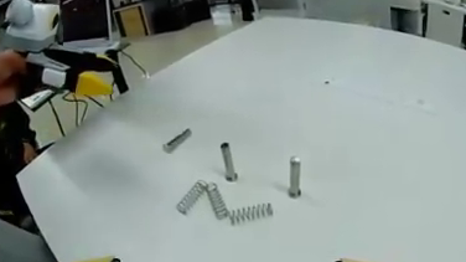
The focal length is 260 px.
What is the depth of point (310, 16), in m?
1.141
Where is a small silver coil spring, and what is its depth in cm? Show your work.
Position in the image: (200, 188)
Edges: (179, 212), (204, 182)
Size in the image = sqrt((204 - 179)^2 + (212 - 182)^2) = 39 px
Real size ≈ 5.5 cm
Depth = focal length * real size / size in the image = 260 * 5.5 / 39 = 36.7 cm
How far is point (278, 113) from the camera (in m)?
0.470
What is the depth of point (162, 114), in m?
0.545
